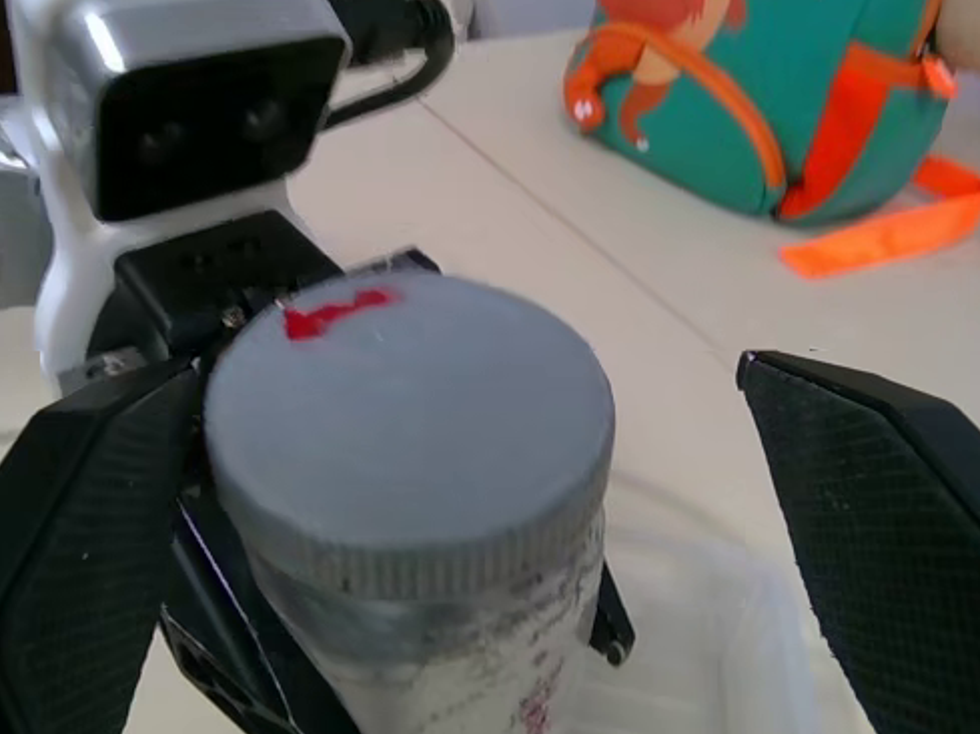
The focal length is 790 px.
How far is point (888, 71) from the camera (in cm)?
41.3
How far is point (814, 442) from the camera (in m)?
0.086
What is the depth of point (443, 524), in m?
0.077
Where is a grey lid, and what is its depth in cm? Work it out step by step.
Location: (417, 450)
Edges: (207, 436), (612, 436)
Apparent size = 612 - 207 = 405 px
Real size ~ 4.6 cm
Depth = focal length * real size / apparent size = 790 * 4.6 / 405 = 9.0 cm
